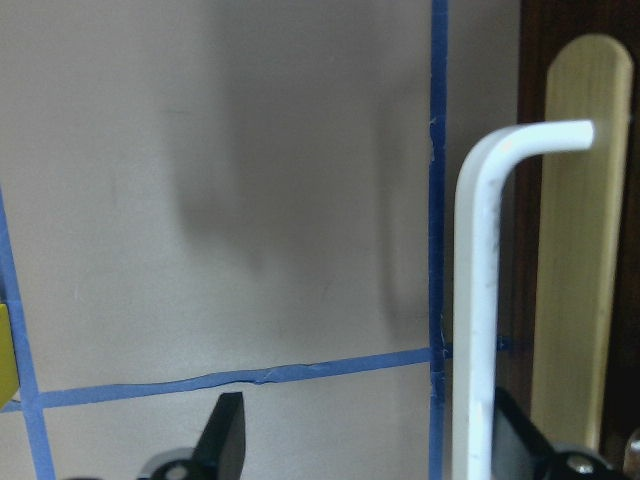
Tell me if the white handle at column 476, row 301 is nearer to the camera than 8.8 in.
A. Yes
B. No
A
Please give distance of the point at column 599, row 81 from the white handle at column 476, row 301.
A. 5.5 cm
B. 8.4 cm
B
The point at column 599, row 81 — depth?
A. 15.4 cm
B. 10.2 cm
A
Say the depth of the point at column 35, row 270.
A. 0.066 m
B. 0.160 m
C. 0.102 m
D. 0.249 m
D
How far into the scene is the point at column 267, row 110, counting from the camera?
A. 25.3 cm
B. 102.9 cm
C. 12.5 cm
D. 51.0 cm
A
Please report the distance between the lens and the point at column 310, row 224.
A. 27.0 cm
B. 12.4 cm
A
